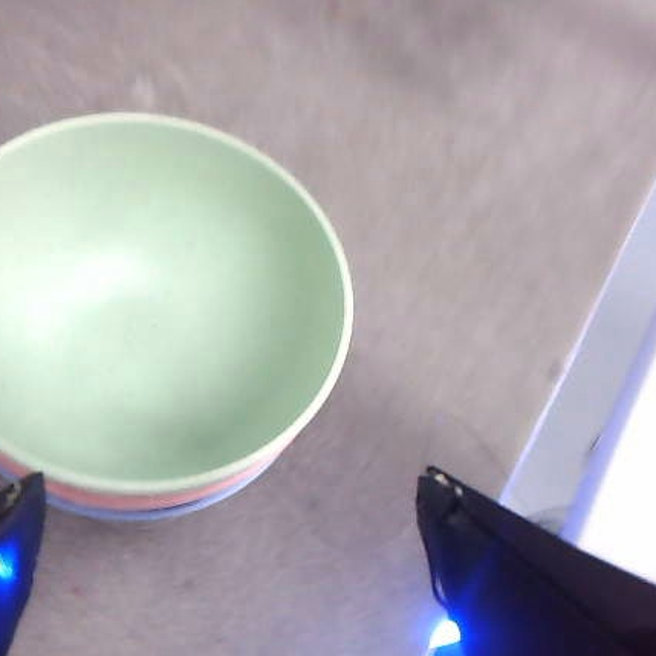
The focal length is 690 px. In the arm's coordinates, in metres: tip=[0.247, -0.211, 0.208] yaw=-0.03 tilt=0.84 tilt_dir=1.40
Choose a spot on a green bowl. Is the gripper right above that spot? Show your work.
Green bowl: pixel (133, 298)
Where the gripper would land: (165, 616)
Error right in the image: about -0.023 m
Error up in the image: about 0.147 m
Image right, in the arm's axes = (cos(yaw), sin(yaw)) = (cos(-0.03), sin(-0.03)) = (1.000, -0.030)
Image up, in the arm's axes = (-sin(yaw), cos(yaw)) = (0.030, 1.000)
Move = error right * image right + error up * image up = -0.023 * (1.000, -0.030) + 0.147 * (0.030, 1.000) = (-0.019, 0.148) m
New position = tip + move = (0.247, -0.211) + (-0.019, 0.148) = (0.228, -0.063) m
Length of the move = sqrt((-0.019)^2 + 0.148^2) = 0.149 m
Lined up (within 0.02 m)? 0.149 >= 0.02, so no
